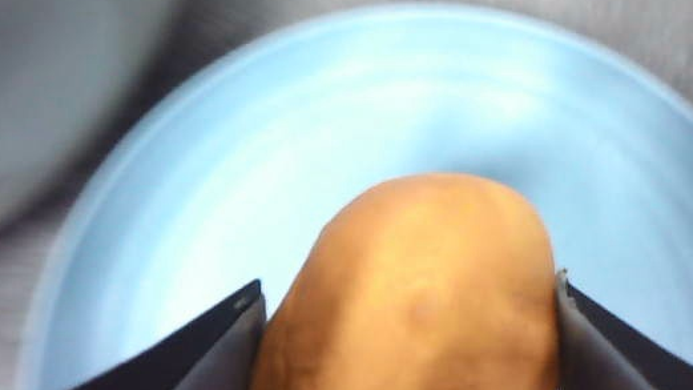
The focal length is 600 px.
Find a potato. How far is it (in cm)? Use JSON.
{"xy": [411, 336], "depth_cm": 9.6}
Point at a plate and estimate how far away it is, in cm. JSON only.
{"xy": [213, 198], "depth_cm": 18.1}
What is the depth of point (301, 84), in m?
0.182
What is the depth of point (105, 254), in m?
0.169
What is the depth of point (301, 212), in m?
0.182
